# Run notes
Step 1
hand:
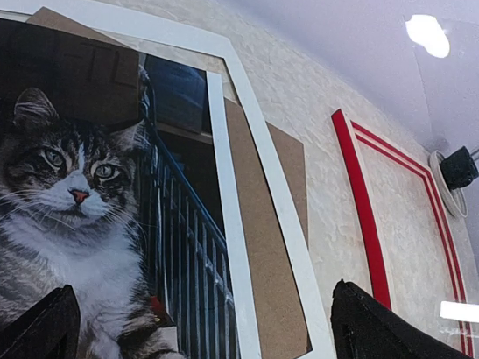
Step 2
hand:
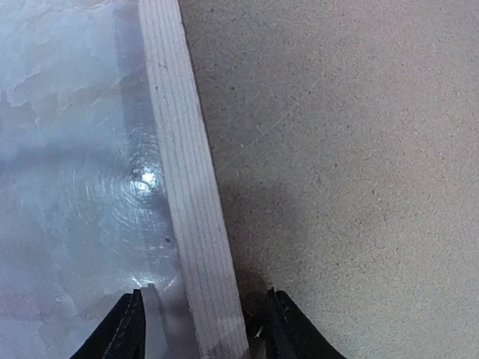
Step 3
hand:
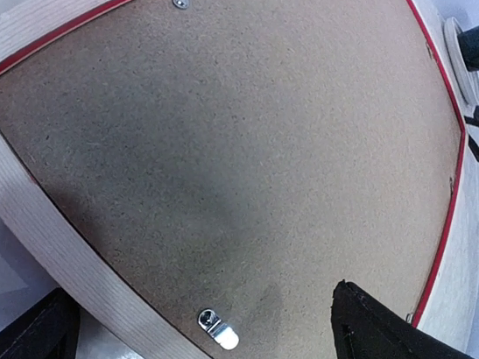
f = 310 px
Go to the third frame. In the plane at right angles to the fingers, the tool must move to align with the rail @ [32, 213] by 5.1 cm to the left and 3.5 cm up.
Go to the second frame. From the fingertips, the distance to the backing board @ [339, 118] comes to 8.4 cm.
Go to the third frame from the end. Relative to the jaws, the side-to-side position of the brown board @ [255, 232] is 4.3 cm to the right.
